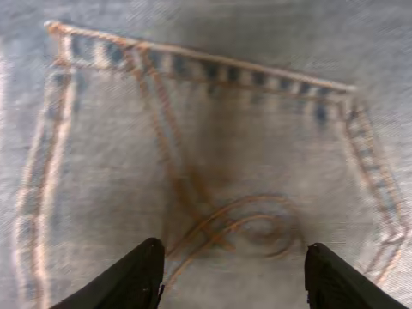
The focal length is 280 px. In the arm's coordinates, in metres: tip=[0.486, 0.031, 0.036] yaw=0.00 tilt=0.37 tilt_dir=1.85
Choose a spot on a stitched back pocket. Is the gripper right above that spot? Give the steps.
Stitched back pocket: pixel (218, 163)
Where the gripper would land: (235, 246)
Offset right in the image ≈ -0.007 m
Offset up in the image ≈ 0.030 m
Image right, in the arm's axes = (cos(yaw), sin(yaw)) = (cos(0.00), sin(0.00)) = (1.000, 0.000)
Image up, in the arm's axes = (-sin(yaw), cos(yaw)) = (0.000, 1.000)
Move = offset right × image right + offset up × image up = -0.007 × (1.000, 0.000) + 0.030 × (0.000, 1.000) = (-0.007, 0.030) m
Goal = tip + move = (0.486, 0.031) + (-0.007, 0.030) = (0.479, 0.061) m
Length of the move = √((-0.007)² + 0.030²) = 0.031 m
Lined up (within 0.02 m)? 0.031 ≥ 0.02, so no
